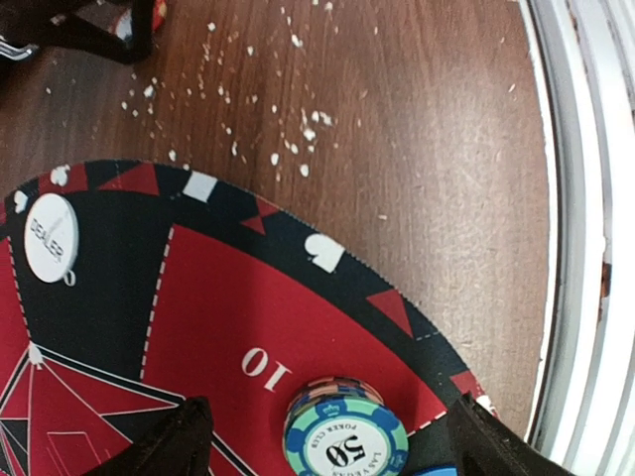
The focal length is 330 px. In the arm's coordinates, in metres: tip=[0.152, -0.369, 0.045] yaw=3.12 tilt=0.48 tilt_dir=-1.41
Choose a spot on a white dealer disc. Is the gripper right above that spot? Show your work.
White dealer disc: at (52, 230)
Spot straight below the gripper: (330, 416)
Gap right in the picture ≈ -0.151 m
Gap up in the picture ≈ 0.064 m
Picture right, in the arm's axes = (cos(yaw), sin(yaw)) = (cos(3.12), sin(3.12)) = (-1.000, 0.022)
Picture up, in the arm's axes = (-sin(yaw), cos(yaw)) = (-0.022, -1.000)
Move = gap right × picture right + gap up × picture up = -0.151 × (-1.000, 0.022) + 0.064 × (-0.022, -1.000) = (0.150, -0.067) m
Goal = tip + move = (0.152, -0.369) + (0.150, -0.067) = (0.302, -0.436) m
Distance to move = √(0.150² + (-0.067)²) = 0.164 m
Lined up (within 0.02 m)? 0.164 ≥ 0.02, so no
